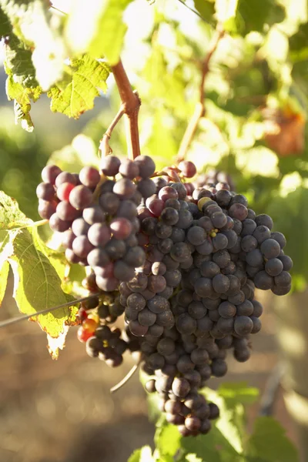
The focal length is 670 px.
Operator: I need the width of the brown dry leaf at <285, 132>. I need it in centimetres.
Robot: Maybe 6 centimetres.
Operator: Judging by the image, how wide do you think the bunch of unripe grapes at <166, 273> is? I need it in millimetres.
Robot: Maybe 192 millimetres.
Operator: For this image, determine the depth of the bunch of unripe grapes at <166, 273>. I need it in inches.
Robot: I'd say 18 inches.
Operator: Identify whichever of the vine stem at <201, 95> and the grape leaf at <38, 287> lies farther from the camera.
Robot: Looks like the vine stem.
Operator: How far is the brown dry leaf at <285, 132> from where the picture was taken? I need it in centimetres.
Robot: It's 78 centimetres away.
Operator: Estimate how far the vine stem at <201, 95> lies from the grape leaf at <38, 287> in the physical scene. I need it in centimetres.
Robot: They're about 30 centimetres apart.
